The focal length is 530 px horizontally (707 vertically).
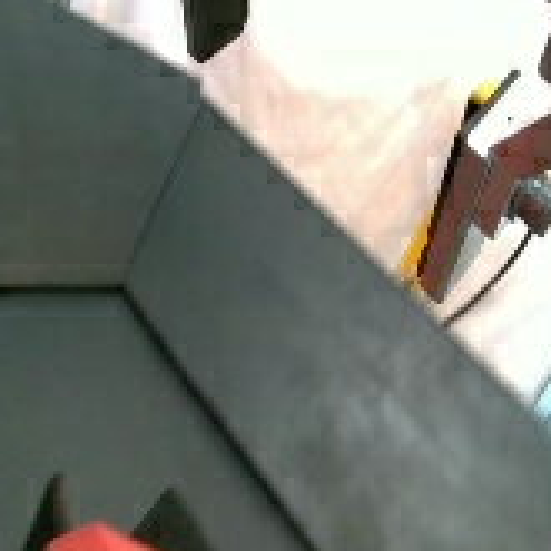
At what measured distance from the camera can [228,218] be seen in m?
0.57

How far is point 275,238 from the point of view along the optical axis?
55.6 centimetres

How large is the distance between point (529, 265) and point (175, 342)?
376mm

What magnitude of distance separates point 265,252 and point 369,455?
18.8cm

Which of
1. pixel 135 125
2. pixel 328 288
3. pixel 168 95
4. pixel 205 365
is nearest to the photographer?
pixel 205 365

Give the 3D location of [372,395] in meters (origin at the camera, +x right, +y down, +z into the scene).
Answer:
(0.088, 0.081, 0.475)

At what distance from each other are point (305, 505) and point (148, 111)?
1.168 feet

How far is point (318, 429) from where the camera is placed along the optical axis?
1.516 feet

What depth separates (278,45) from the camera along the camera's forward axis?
2.253 ft

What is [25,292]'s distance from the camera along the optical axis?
45.4cm

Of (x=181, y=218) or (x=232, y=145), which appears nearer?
(x=181, y=218)

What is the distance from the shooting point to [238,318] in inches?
20.20

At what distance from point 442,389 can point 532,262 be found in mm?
170

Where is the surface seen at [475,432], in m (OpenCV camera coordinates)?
(0.175, 0.103, 0.458)

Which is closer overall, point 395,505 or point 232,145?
point 395,505

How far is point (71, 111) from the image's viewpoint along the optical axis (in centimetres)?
49.5

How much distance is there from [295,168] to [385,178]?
11.9 centimetres

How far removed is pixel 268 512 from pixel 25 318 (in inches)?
9.13

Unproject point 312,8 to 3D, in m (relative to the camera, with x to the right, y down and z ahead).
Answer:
(0.048, -0.260, 0.665)

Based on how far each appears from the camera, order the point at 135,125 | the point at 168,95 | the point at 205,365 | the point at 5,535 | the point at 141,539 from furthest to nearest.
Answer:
the point at 168,95 > the point at 135,125 > the point at 205,365 > the point at 141,539 > the point at 5,535

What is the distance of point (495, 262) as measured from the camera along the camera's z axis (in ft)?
1.90

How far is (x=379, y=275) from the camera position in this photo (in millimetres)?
534

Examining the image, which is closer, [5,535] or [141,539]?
[5,535]
